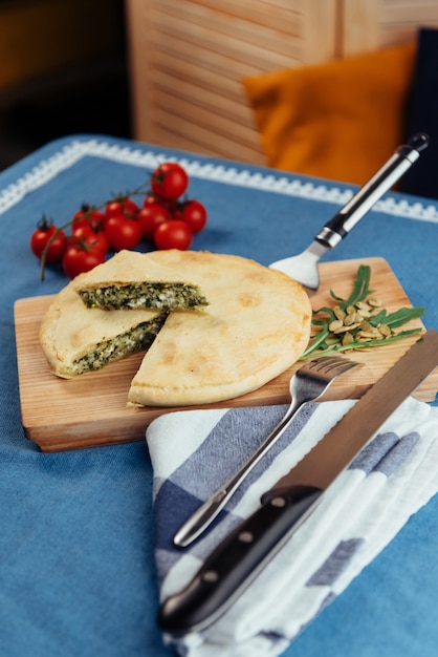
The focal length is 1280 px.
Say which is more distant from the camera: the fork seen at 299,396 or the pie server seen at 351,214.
The pie server

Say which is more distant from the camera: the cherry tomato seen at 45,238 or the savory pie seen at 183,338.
The cherry tomato

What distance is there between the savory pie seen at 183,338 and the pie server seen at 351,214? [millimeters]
238 millimeters

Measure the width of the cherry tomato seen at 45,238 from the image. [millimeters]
37 millimeters

